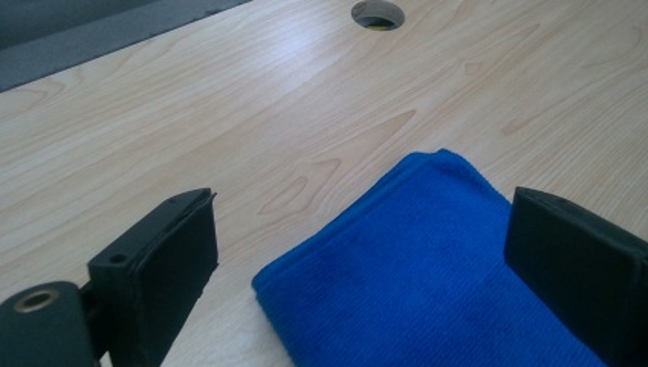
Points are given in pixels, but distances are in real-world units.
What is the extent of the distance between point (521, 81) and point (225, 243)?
25.3 cm

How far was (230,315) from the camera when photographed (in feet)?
0.53

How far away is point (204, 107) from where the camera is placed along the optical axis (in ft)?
0.76

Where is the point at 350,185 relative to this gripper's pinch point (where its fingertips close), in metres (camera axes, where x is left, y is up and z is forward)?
(-0.006, 0.006, 0.090)

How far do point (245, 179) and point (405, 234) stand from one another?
3.93 inches

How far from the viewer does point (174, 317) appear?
0.07 metres

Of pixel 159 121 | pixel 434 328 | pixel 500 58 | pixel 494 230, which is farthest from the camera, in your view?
pixel 500 58

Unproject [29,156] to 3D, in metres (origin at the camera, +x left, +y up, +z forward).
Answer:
(0.183, 0.017, 0.205)

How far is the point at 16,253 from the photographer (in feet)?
0.57

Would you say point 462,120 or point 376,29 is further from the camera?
point 376,29

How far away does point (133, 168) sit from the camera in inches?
8.00

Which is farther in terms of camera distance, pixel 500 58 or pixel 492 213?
pixel 500 58

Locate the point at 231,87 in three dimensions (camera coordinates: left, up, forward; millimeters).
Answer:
(68, 70, 244)

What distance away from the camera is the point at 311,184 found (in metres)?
0.20

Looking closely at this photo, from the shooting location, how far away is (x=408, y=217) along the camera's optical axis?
18.6 centimetres

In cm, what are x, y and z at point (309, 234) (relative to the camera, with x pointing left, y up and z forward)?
(0.8, -2.8, 18.6)

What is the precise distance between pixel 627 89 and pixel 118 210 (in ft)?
1.24

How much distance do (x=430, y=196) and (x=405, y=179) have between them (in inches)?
0.67

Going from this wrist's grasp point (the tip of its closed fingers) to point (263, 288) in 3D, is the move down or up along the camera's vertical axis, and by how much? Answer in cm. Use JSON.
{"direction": "down", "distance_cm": 4.2}

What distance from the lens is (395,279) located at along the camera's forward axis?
0.17 meters

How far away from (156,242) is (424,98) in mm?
222

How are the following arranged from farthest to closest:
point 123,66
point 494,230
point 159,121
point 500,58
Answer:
point 500,58
point 123,66
point 159,121
point 494,230

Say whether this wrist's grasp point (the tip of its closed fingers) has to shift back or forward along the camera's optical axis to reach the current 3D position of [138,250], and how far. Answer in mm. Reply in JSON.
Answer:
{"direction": "back", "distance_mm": 49}

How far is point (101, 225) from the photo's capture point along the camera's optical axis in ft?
0.60

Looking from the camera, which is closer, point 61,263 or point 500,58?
point 61,263

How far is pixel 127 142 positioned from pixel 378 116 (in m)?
0.17

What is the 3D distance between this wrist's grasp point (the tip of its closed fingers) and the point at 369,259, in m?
0.07
